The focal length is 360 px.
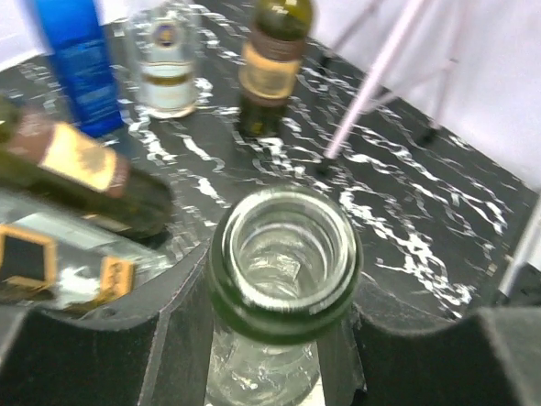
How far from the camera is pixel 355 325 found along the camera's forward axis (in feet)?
0.251

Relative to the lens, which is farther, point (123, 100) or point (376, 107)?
point (376, 107)

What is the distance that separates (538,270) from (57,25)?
670 mm

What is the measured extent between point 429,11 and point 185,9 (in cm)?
37.4

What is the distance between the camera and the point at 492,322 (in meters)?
0.036

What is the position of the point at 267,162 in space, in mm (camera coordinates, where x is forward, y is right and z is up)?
(520, -5, 58)

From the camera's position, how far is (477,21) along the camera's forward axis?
51.4 cm

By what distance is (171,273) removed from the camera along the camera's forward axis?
4.01 inches

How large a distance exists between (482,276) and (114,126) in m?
0.551

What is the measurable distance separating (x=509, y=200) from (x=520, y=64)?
0.205 m

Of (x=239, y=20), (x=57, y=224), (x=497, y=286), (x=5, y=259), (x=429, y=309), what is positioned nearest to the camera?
(x=5, y=259)

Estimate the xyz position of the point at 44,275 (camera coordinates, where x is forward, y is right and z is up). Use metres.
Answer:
(0.267, -0.170, -0.055)

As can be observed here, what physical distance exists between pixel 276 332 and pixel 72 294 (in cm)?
26.1

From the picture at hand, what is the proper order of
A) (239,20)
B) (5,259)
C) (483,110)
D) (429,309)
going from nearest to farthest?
(5,259), (429,309), (483,110), (239,20)

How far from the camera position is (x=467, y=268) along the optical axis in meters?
0.495

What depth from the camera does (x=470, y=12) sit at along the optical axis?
0.513 metres

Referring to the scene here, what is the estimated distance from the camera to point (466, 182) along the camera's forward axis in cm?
57.4

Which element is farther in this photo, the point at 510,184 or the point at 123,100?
the point at 510,184

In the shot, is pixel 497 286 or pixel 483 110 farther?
pixel 483 110

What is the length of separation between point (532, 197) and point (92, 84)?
0.677 metres

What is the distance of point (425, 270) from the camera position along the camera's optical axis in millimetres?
480

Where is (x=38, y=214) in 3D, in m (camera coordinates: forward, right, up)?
(0.277, -0.181, -0.009)

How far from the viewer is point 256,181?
0.501 m
